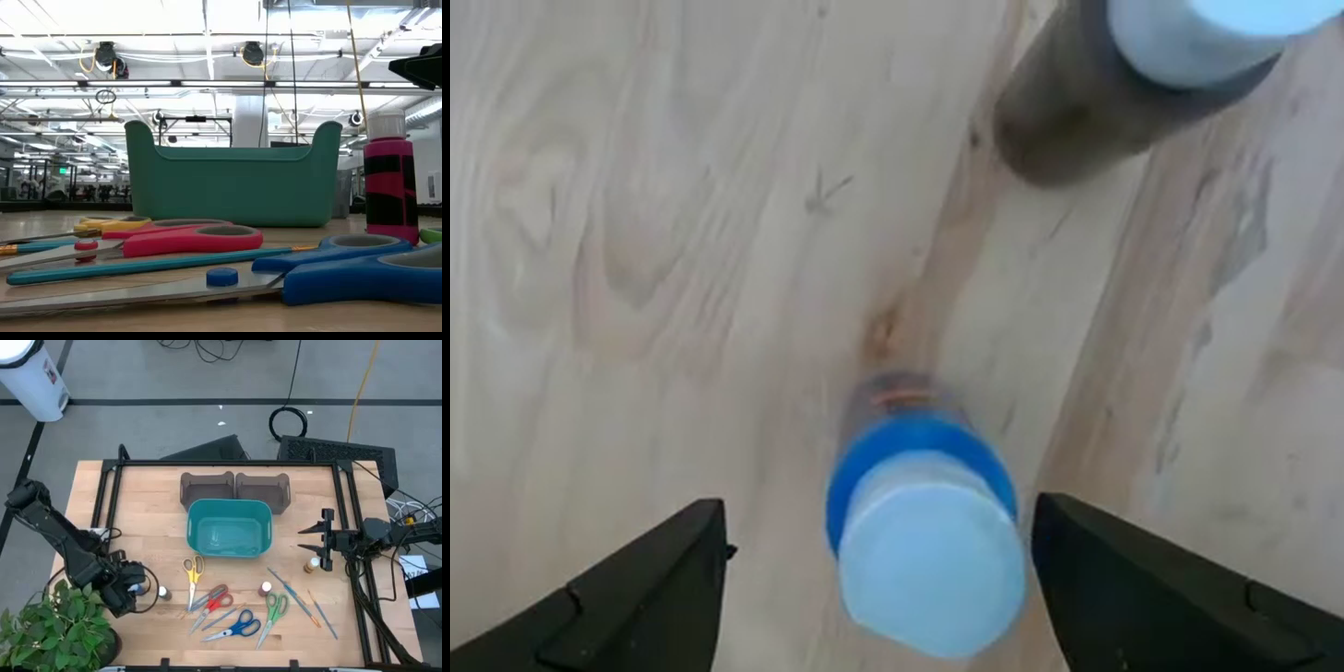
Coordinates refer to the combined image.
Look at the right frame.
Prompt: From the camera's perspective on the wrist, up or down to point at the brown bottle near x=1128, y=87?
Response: up

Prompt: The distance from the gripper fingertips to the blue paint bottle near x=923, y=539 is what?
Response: 17 mm

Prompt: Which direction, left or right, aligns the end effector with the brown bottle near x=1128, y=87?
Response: right

